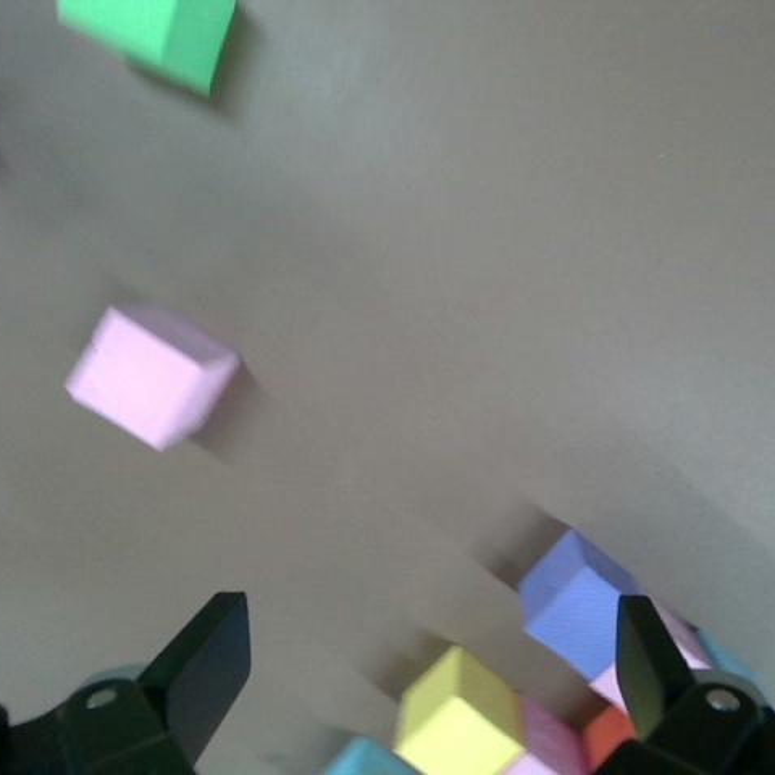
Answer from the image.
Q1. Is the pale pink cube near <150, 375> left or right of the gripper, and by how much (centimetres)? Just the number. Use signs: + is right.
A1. -18

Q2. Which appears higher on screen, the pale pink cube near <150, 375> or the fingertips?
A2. the pale pink cube near <150, 375>

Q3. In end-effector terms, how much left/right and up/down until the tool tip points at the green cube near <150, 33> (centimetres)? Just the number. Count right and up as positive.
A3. (-16, +24)

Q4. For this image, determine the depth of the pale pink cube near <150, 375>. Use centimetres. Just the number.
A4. 37

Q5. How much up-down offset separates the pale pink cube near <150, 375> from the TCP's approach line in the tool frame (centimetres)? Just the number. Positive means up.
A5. +6

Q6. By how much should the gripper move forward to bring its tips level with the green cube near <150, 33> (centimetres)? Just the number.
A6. 19

